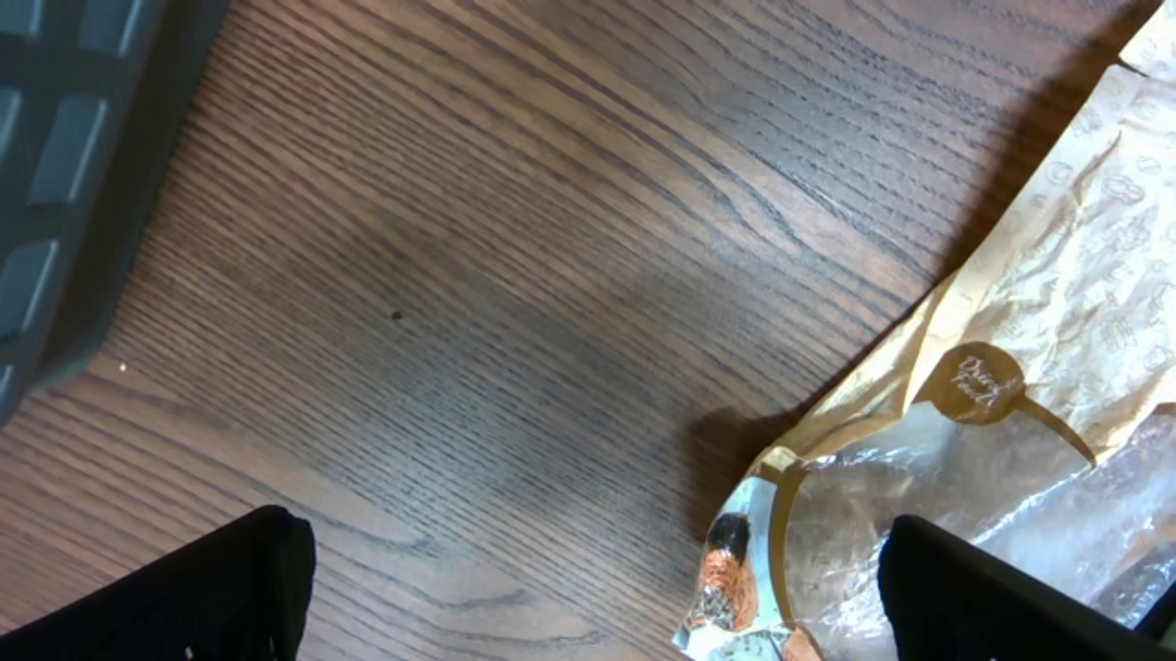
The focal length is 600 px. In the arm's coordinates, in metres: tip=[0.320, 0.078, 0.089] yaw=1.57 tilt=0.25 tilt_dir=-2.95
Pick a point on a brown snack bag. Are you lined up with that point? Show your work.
Brown snack bag: pixel (989, 430)
Going straight down, the gripper lands at: (603, 372)
Gap right in the picture ≈ 0.106 m
Gap up in the picture ≈ -0.006 m
Picture right, in the arm's axes = (cos(yaw), sin(yaw)) = (cos(1.57), sin(1.57)) = (0.001, 1.000)
Picture up, in the arm's axes = (-sin(yaw), cos(yaw)) = (-1.000, 0.001)
Move = gap right × picture right + gap up × picture up = 0.106 × (0.001, 1.000) + (-0.006) × (-1.000, 0.001) = (0.006, 0.106) m
Goal = tip + move = (0.320, 0.078) + (0.006, 0.106) = (0.326, 0.184) m
Length of the move = √(0.006² + 0.106²) = 0.106 m
Lined up (within 0.02 m)? 0.106 ≥ 0.02, so no
